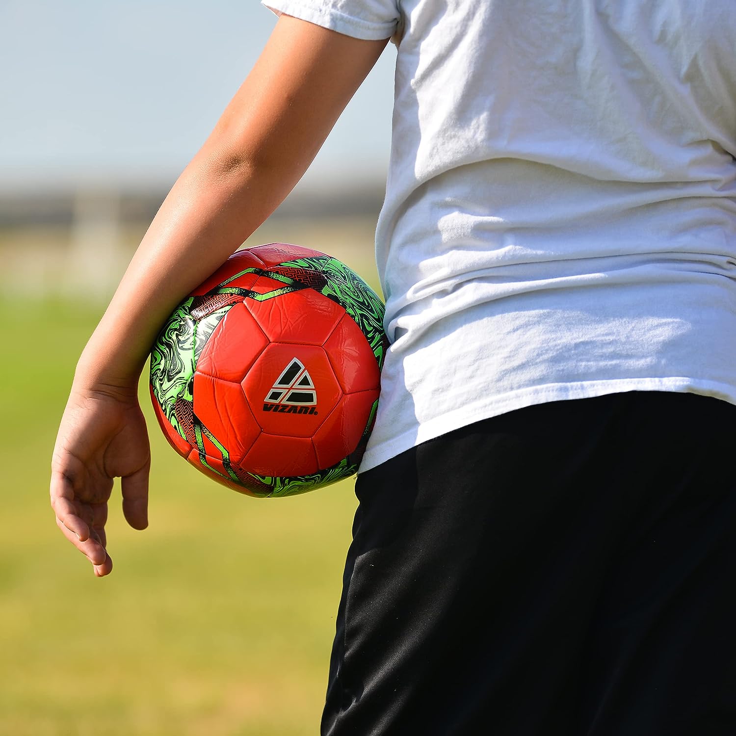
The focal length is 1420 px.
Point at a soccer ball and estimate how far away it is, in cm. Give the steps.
Position in the image: (272, 371)
Edges: (229, 486), (318, 251)
Apparent size = sqrt((318 - 229)^2 + (486 - 251)^2) = 251 px
Actual size ≈ 21.0 cm
Depth = focal length * actual size / apparent size = 1420 * 21.0 / 251 = 118.8 cm
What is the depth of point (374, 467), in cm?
111.9
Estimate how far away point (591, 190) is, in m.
1.05
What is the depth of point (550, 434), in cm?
103.7
